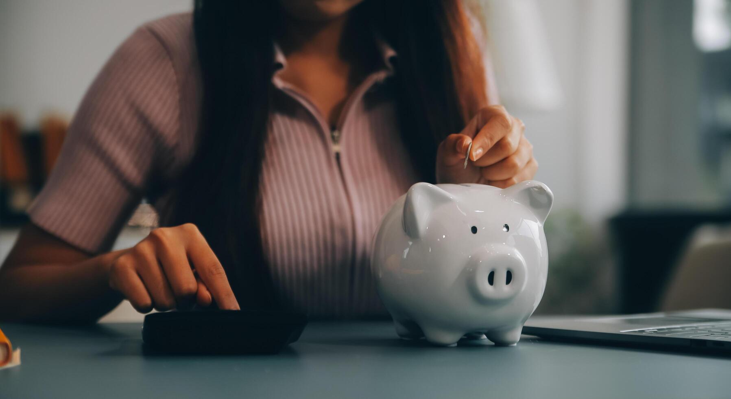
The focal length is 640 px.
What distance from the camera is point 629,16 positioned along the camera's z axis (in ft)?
10.4

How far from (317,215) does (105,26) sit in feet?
7.52

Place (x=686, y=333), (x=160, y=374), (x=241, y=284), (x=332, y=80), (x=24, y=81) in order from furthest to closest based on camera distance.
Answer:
(x=24, y=81) > (x=332, y=80) > (x=241, y=284) > (x=686, y=333) > (x=160, y=374)

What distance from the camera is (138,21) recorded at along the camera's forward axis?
2.81 metres

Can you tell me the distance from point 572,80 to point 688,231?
38.3 inches

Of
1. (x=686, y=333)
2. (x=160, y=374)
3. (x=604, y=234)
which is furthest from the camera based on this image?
(x=604, y=234)

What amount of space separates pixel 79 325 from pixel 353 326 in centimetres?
29

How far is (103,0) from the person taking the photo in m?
2.76

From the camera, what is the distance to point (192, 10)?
94 centimetres

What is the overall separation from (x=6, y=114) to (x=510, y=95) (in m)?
2.05

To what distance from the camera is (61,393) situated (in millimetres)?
331

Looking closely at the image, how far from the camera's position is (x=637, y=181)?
3.16 meters

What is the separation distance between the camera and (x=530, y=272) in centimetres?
47

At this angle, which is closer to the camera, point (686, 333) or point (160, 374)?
point (160, 374)

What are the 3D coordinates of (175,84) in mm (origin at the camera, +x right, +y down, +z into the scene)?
(-269, -164, 906)

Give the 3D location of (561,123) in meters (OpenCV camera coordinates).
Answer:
(1.02, -0.39, 3.32)

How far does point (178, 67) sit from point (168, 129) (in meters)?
0.09

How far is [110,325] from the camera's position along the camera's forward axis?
0.67 meters

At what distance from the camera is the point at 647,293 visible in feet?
9.53

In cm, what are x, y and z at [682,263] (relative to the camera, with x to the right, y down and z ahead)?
(65, 13, 131)

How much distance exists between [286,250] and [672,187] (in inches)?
103

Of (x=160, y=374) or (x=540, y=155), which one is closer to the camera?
(x=160, y=374)

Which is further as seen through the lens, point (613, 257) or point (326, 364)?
point (613, 257)
